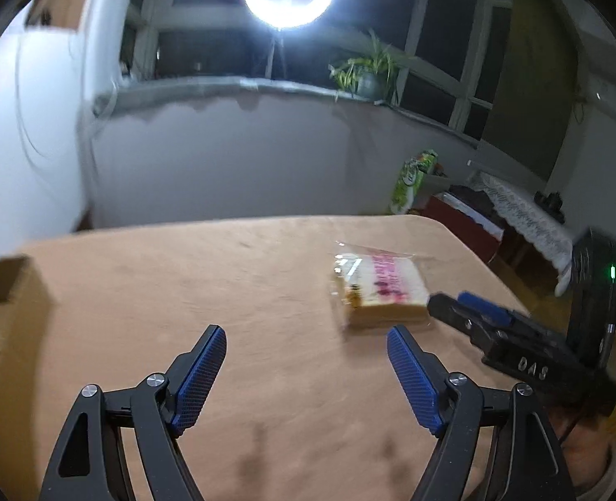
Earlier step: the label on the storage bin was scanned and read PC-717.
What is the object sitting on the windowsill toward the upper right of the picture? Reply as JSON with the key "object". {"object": "potted plant"}
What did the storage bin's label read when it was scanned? The storage bin's label read PC-717.
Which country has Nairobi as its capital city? Kenya
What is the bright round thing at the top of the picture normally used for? Giving light
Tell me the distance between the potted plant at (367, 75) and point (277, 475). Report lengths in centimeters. Approx. 90.5 cm
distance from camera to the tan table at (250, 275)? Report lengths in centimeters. Approx. 27.2 cm
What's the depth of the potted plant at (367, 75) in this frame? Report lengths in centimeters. Approx. 64.6 cm
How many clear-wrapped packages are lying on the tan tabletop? There is one clear-wrapped package on the tabletop.
